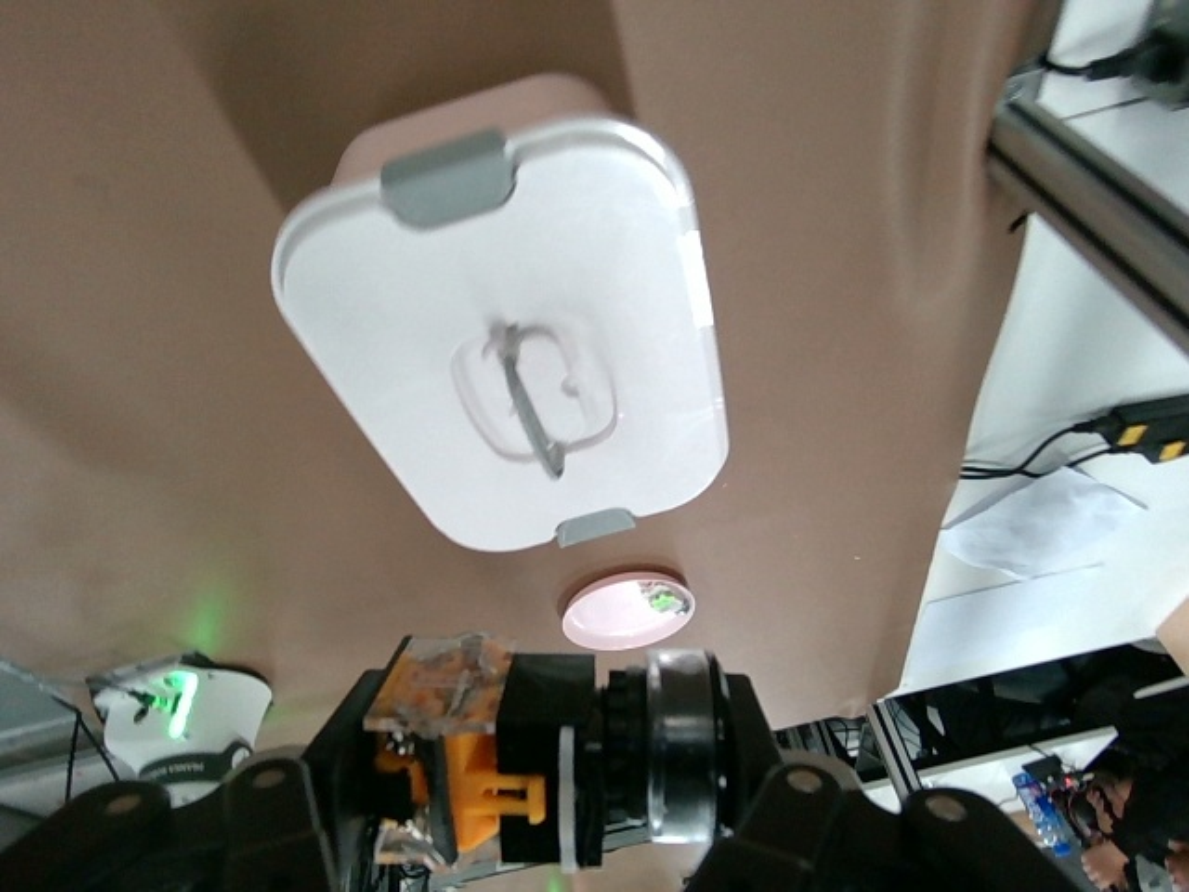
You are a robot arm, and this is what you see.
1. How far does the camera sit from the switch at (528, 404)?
47.8 centimeters
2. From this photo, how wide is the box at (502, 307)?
23.8 centimeters
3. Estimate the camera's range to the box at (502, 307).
42.1 centimeters
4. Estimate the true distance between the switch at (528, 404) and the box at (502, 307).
7.9 centimeters
